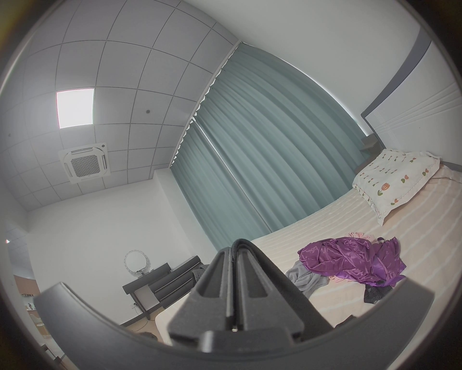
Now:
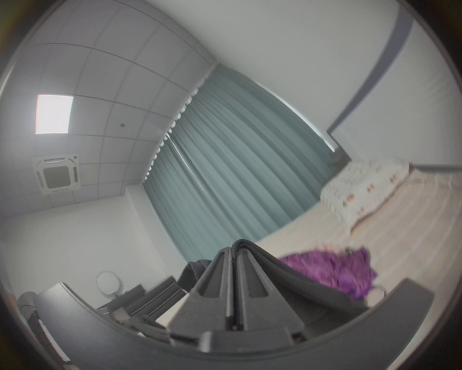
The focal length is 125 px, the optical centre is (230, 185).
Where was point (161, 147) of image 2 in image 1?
[187, 131]
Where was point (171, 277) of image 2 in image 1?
[196, 257]
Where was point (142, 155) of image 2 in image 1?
[168, 139]
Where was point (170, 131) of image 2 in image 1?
[196, 114]
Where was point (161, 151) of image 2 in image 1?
[187, 134]
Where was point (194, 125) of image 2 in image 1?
[220, 108]
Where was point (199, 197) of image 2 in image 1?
[227, 180]
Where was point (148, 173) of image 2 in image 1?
[175, 156]
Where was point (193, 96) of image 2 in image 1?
[216, 77]
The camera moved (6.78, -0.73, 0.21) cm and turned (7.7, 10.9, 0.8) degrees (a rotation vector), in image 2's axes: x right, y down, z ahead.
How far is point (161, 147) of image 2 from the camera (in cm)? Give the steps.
Match in image 1: (187, 131)
Lens distortion: too large to triangulate
Depth by eye ≈ 242.4 cm
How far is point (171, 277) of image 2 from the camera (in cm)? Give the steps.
Match in image 1: (196, 257)
Lens distortion: too large to triangulate
Depth by eye ≈ 207.5 cm
